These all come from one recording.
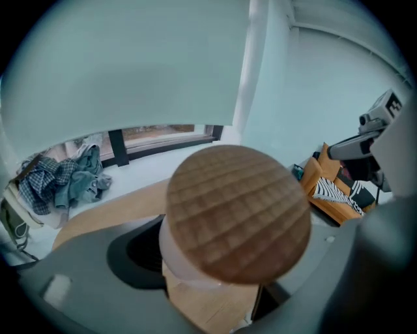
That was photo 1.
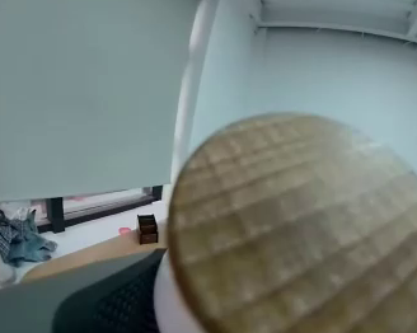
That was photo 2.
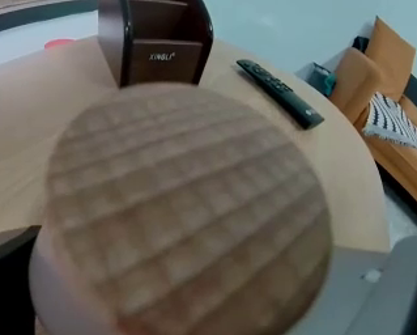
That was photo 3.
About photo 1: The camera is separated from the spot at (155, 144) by 27.8 inches.
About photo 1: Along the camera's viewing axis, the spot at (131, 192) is 14.7 inches out.
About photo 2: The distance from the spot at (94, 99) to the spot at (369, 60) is 108.1 inches.
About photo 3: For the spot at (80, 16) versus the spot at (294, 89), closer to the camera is the spot at (294, 89).
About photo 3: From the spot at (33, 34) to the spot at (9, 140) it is 19.6 inches.
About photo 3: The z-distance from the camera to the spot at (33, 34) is 12.0 inches.
